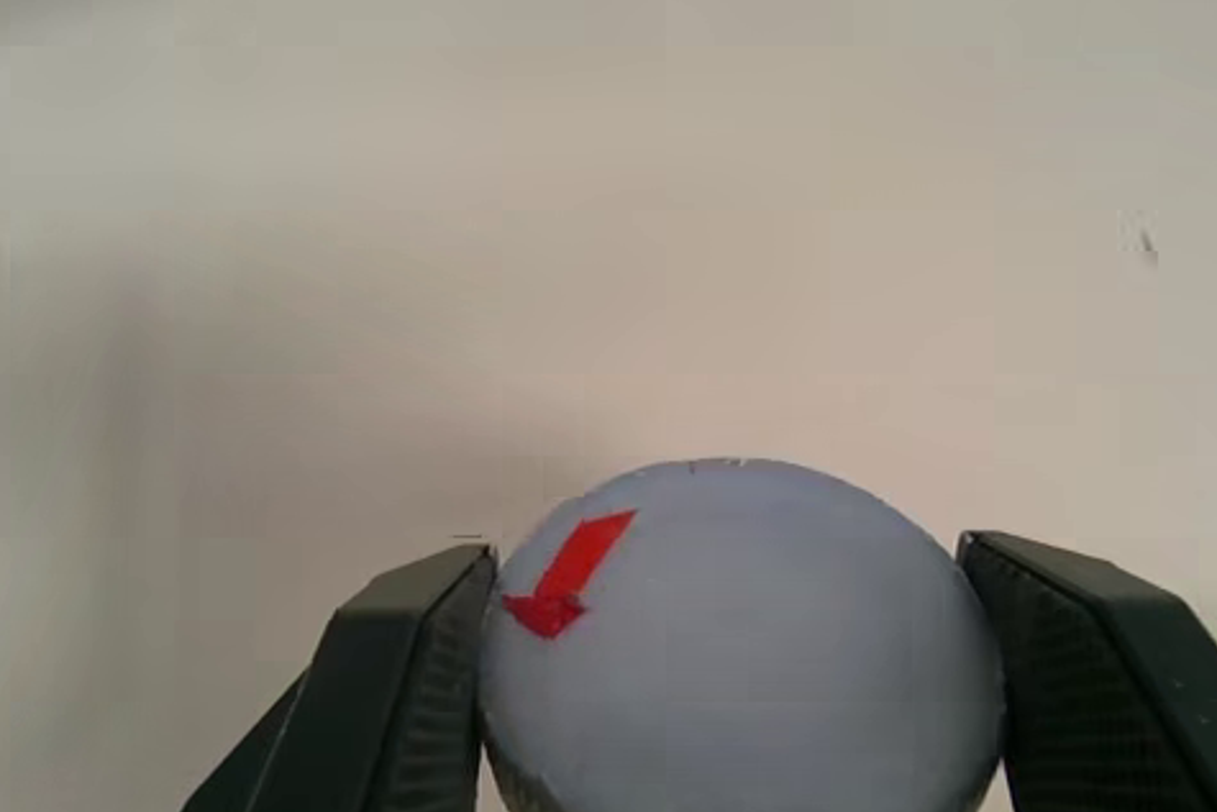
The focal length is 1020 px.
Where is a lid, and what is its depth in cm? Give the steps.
Pixel: (741, 687)
Edges: (480, 700), (1005, 700)
Size in pixels = 1005 − 480 = 525 px
Real size ≈ 4.5 cm
Distance from the camera = focal length × real size / size in pixels = 1020 × 4.5 / 525 = 8.7 cm
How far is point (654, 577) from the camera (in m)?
0.09
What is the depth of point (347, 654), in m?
0.07
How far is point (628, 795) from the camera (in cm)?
7.6
